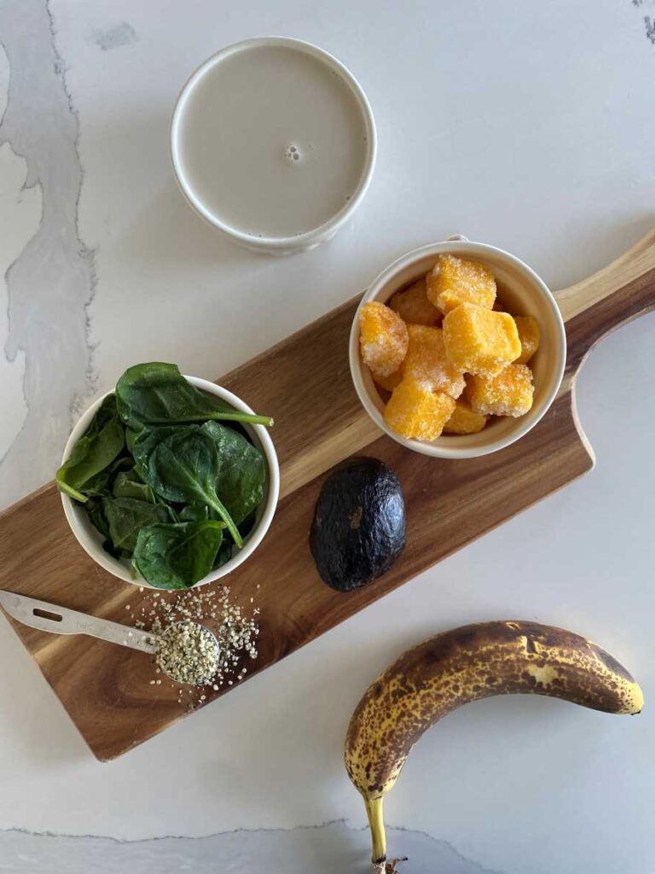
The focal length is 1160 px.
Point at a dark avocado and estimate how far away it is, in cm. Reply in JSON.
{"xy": [358, 524], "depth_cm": 66.3}
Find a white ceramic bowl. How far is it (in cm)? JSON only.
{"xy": [240, 555], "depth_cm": 63.2}
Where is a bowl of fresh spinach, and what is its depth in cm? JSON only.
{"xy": [170, 479], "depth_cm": 60.4}
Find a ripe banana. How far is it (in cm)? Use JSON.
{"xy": [468, 682], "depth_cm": 71.8}
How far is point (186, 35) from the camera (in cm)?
73.1
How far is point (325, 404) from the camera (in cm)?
69.7
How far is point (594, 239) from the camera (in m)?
0.734
